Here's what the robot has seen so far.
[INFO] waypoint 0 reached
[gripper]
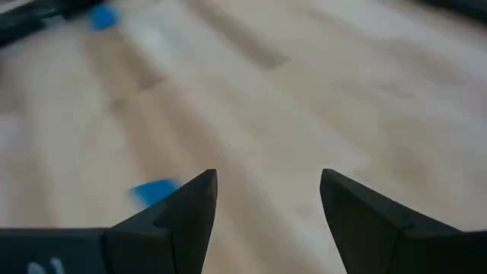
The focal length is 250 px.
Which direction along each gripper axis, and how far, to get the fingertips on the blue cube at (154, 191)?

Go 98 millimeters to the left, 73 millimeters down and 104 millimeters forward.

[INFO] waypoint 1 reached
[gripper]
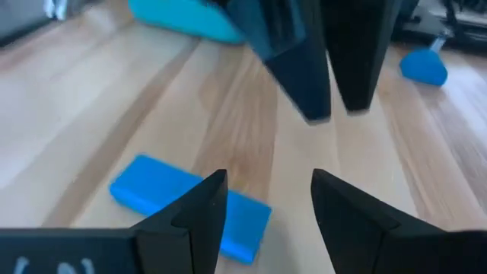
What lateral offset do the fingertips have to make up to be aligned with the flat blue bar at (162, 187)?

Approximately 49 millimeters to the left.

